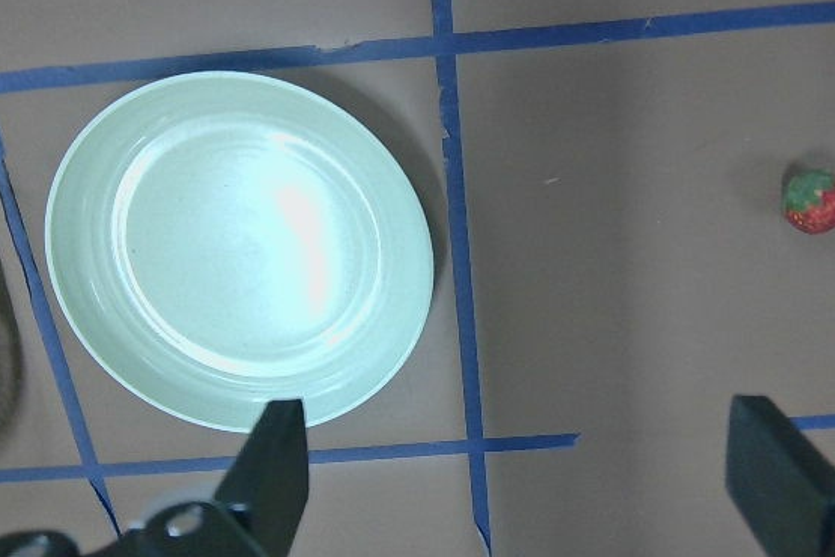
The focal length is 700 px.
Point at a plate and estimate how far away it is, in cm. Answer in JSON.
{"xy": [239, 253], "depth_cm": 37.7}
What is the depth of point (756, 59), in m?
0.348
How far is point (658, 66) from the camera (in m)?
0.348
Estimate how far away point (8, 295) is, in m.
0.392
